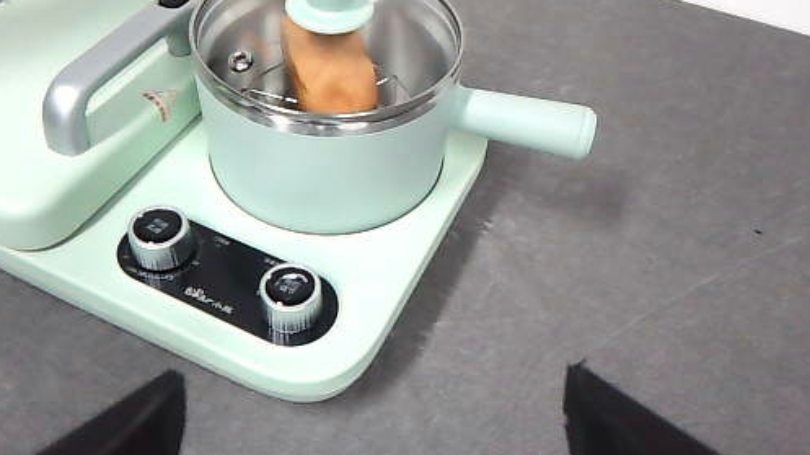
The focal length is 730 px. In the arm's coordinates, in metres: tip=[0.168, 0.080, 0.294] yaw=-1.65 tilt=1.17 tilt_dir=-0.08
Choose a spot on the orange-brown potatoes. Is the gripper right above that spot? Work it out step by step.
Orange-brown potatoes: pixel (334, 72)
Where the gripper would land: below the image
Gap right in the image ≈ -0.022 m
Gap up in the image ≈ 0.289 m
Image right, in the arm's axes = (cos(yaw), sin(yaw)) = (cos(-1.65), sin(-1.65)) = (-0.079, -0.997)
Image up, in the arm's axes = (-sin(yaw), cos(yaw)) = (0.997, -0.079)
Move = gap right × image right + gap up × image up = -0.022 × (-0.079, -0.997) + 0.289 × (0.997, -0.079) = (0.290, -0.001) m
New position = tip + move = (0.168, 0.080) + (0.290, -0.001) = (0.458, 0.079) m
Distance to move = √(0.290² + (-0.001)²) = 0.290 m
Lined up (within 0.02 m)? 0.290 ≥ 0.02, so no
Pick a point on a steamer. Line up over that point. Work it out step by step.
Steamer: pixel (328, 176)
Where the gripper would land: below the image
Gap right in the image ≈ -0.024 m
Gap up in the image ≈ 0.233 m
Image right, in the arm's axes = (cos(yaw), sin(yaw)) = (cos(-1.65), sin(-1.65)) = (-0.079, -0.997)
Image up, in the arm's axes = (-sin(yaw), cos(yaw)) = (0.997, -0.079)
Move = gap right × image right + gap up × image up = -0.024 × (-0.079, -0.997) + 0.233 × (0.997, -0.079) = (0.234, 0.006) m
New position = tip + move = (0.168, 0.080) + (0.234, 0.006) = (0.402, 0.086) m
Distance to move = √(0.234² + 0.006²) = 0.234 m
Lined up to begin with (within 0.02 m)? 0.234 ≥ 0.02, so no
